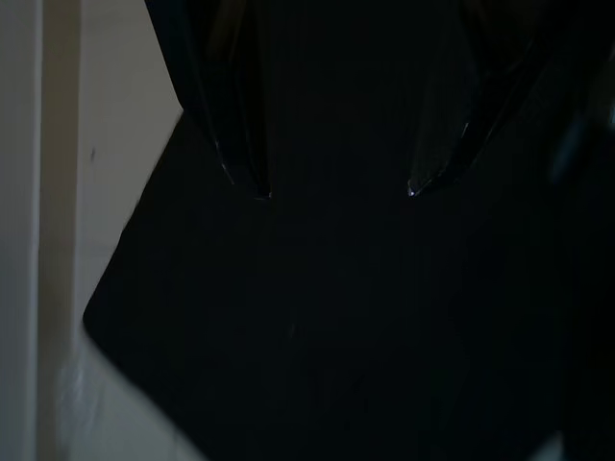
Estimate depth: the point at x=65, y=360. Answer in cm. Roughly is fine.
87 cm

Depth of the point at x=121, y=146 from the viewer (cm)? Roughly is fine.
84 cm

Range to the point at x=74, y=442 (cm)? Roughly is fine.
86 cm

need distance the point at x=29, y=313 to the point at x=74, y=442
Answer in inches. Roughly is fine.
12 in

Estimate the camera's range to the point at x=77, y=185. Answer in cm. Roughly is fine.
87 cm

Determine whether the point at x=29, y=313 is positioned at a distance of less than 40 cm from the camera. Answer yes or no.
no

